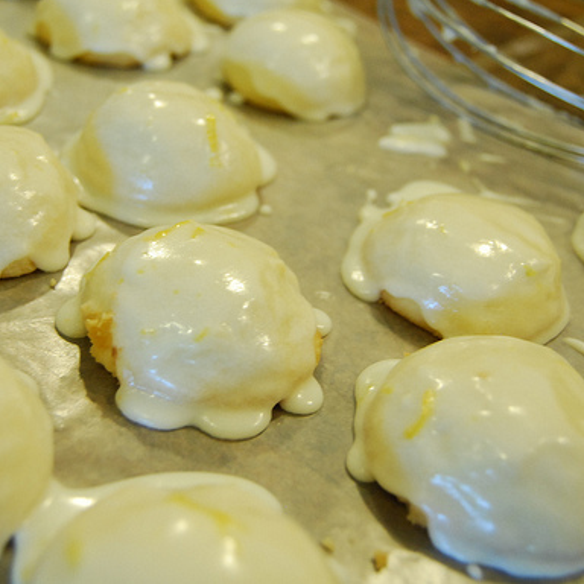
For the lemon glazed cookie located at (199,329), the width is 4.9 centimetres.
The distance from the camera to the round cookie located at (493,452) is 16.1 centimetres.
